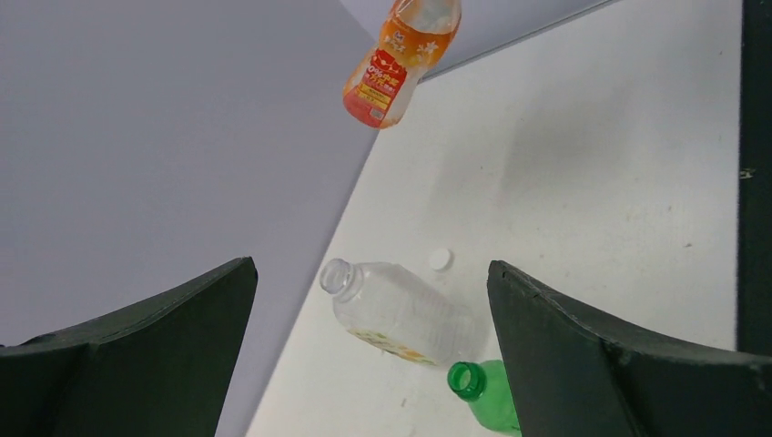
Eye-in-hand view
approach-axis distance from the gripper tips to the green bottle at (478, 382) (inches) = 1
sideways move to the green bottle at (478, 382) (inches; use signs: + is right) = 3
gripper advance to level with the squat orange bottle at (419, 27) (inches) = 10
